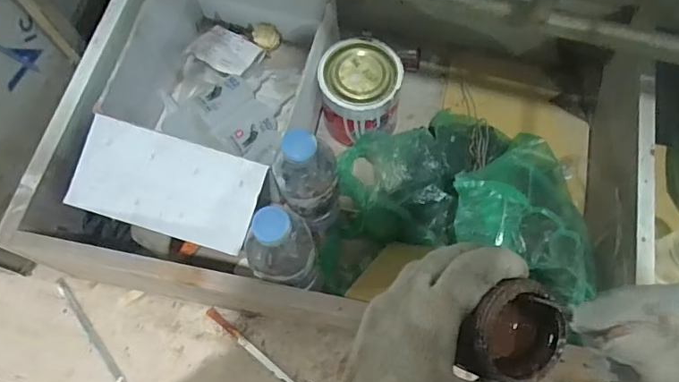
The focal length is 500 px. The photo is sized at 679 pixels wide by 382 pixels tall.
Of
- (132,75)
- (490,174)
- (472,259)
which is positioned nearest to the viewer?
(472,259)

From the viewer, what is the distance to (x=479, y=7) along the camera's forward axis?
0.500 metres

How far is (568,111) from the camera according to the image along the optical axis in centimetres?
66.2

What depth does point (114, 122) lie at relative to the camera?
0.527 m

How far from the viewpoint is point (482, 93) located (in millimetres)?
670

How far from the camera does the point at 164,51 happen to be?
64.0 centimetres

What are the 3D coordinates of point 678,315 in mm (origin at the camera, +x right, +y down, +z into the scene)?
(119, 43, 167)

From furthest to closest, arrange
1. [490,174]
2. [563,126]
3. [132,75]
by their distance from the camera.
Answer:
[563,126]
[132,75]
[490,174]

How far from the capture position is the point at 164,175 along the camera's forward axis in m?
0.525

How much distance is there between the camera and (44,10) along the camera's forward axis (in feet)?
1.697

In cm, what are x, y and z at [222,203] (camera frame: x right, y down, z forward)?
(-11.7, 1.3, 51.8)

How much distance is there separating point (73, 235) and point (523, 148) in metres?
0.499

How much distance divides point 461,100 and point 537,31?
18.2 cm

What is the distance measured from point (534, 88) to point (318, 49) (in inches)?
12.12

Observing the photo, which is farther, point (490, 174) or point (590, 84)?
point (590, 84)

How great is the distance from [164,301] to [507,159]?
436 mm

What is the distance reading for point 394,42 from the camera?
714 millimetres

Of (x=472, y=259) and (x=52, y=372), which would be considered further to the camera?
(x=52, y=372)

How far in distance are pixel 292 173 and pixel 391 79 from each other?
0.198m

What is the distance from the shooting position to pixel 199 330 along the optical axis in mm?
602

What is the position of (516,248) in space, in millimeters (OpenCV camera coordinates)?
(177, 57, 490)

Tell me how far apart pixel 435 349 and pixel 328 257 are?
0.376 m
